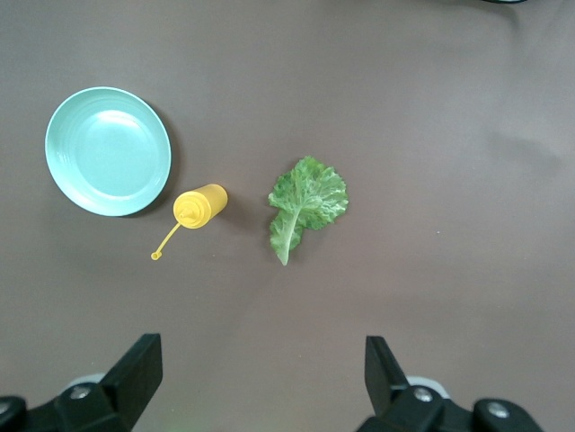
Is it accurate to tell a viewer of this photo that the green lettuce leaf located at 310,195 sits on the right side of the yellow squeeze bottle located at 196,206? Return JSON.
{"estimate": "yes"}
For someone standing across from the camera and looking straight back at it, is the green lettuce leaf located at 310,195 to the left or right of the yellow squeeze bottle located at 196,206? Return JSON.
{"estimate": "left"}
